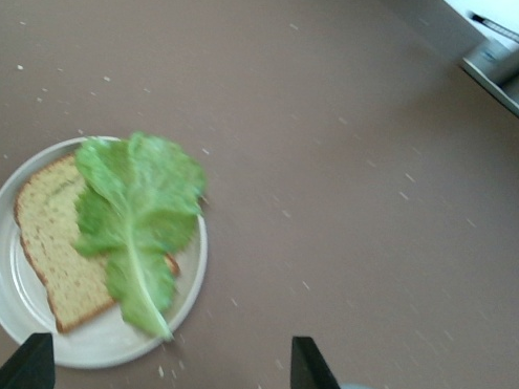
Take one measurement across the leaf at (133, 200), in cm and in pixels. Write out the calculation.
Physical size ~ 14.1 cm
Opposite edges: (112, 294), (149, 136)
Size in the image = sqrt((149 - 112)**2 + (294 - 136)**2) = 162 px
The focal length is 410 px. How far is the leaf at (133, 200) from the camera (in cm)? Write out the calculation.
Distance from the camera = focal length * physical size / size in the image = 410 * 14.1 / 162 = 35.7 cm
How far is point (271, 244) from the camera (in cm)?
37.2
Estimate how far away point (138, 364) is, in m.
0.355
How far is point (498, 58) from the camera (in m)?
0.387
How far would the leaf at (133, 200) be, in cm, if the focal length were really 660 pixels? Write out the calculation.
Distance from the camera = focal length * physical size / size in the image = 660 * 14.1 / 162 = 57.4 cm
